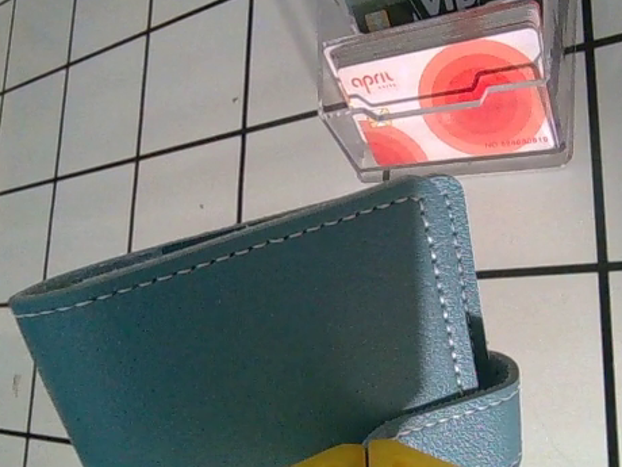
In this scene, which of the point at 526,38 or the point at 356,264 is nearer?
the point at 356,264

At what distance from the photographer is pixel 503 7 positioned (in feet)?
0.666

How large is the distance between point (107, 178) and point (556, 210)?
12.60 inches

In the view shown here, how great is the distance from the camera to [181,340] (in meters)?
0.083

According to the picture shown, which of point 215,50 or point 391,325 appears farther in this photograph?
point 215,50

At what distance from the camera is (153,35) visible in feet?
1.368

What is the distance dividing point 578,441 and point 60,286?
202mm

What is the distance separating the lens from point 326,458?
0.263 feet

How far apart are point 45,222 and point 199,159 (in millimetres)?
172

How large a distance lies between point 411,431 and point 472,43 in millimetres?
165

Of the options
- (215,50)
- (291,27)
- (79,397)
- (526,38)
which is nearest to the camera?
(79,397)

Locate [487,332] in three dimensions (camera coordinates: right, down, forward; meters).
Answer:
(0.079, 0.044, 0.232)

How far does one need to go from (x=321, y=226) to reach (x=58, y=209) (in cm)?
41.1

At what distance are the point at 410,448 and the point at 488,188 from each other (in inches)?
7.29

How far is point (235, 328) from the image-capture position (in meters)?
0.084

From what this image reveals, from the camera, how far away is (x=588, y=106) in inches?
8.97

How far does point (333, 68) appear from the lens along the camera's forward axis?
24.5cm

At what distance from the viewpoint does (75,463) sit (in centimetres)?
37.1

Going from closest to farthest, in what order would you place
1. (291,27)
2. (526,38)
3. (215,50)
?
(526,38) < (291,27) < (215,50)

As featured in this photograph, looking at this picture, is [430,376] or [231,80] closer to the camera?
[430,376]

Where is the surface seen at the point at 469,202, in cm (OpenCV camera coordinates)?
(7.5, -1.5, 24.9)

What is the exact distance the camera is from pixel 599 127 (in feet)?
0.733

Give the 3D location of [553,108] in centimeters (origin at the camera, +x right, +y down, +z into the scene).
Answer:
(9.9, -5.0, 21.3)
